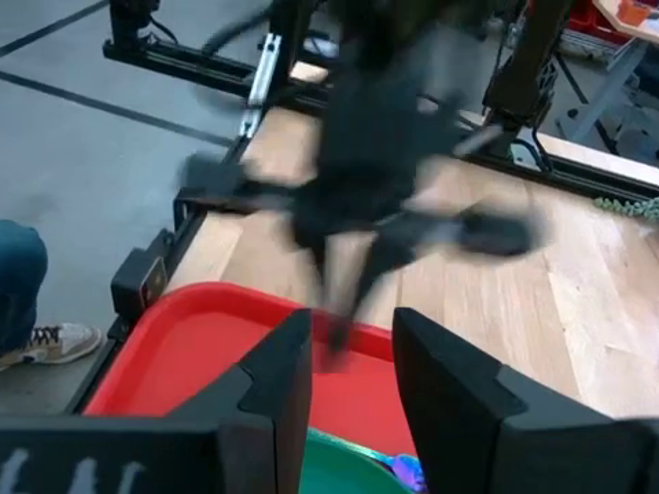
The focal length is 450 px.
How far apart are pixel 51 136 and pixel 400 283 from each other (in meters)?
1.90

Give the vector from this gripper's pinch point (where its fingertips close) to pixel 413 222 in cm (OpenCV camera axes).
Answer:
(3.7, -3.1, 11.3)

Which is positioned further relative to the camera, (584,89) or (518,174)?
(584,89)

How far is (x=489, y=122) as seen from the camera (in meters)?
0.70

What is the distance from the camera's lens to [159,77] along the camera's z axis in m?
2.36

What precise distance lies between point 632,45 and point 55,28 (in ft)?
10.84

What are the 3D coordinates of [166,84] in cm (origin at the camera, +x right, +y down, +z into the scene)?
(-87.3, -87.1, 232.5)

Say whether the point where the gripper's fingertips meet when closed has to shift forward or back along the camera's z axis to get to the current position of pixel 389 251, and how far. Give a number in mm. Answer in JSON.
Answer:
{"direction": "forward", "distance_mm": 108}

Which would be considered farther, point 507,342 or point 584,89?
point 584,89

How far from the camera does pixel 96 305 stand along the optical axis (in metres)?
1.33

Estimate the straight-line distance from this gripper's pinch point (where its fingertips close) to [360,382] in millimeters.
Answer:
301

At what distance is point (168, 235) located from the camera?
0.43 metres

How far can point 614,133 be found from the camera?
311.0 cm

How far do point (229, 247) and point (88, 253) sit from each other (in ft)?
3.97

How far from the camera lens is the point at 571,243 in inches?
24.41

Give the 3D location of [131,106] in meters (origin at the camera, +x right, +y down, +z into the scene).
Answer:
(-0.968, -0.685, 2.104)

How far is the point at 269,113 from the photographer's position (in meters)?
0.68

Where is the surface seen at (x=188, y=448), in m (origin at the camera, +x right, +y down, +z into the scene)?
(-0.011, 0.016, 0.035)

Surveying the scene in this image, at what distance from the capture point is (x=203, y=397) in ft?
0.20

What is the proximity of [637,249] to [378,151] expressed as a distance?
0.63m

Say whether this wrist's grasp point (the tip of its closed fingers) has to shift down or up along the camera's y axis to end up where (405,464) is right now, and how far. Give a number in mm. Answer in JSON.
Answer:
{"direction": "down", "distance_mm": 145}

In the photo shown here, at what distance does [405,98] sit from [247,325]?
0.937 feet

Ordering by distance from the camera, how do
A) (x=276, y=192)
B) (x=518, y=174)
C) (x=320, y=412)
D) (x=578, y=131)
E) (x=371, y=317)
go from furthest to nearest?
(x=578, y=131) > (x=518, y=174) > (x=371, y=317) > (x=320, y=412) > (x=276, y=192)

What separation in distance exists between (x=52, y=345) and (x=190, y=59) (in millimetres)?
887

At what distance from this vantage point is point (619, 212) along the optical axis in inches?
27.70

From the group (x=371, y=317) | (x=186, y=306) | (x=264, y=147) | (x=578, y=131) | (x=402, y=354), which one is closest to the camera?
(x=402, y=354)
